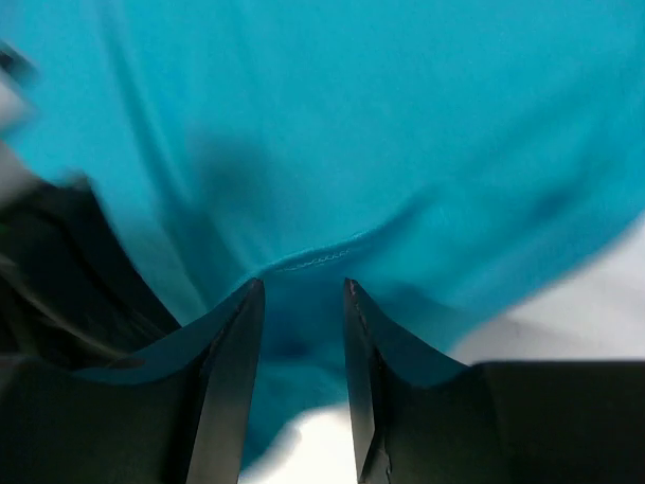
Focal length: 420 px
<question>camera to the teal shirt at 320,262 distance pls
Answer in a sentence.</question>
<answer>The depth is 8.4 inches.</answer>
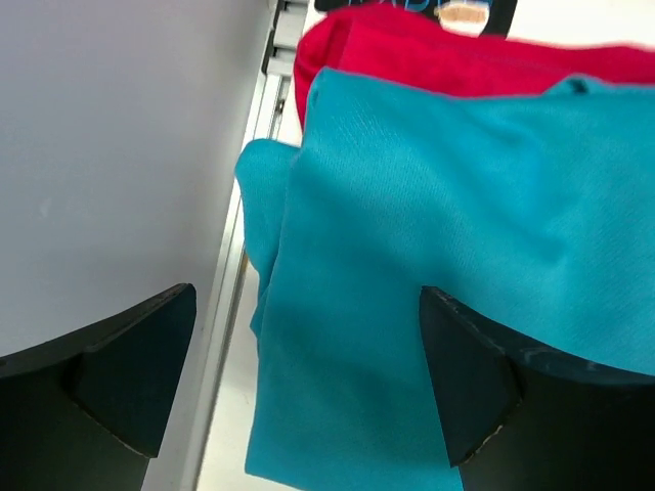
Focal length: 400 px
<question>camera to the metal rail at 233,277 distance pls
Answer in a sentence.</question>
<answer>The depth is 10.0 inches.</answer>
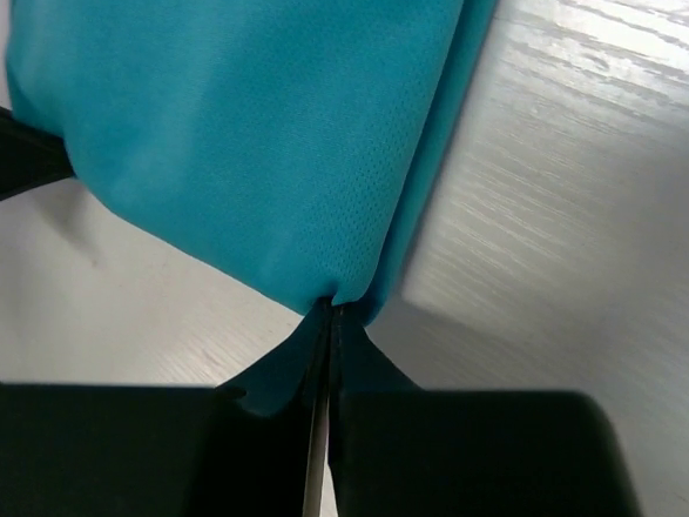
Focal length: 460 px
<question>camera to the surface at 648,290 distance pls
Answer in a sentence.</question>
<answer>The depth is 4.4 inches.</answer>
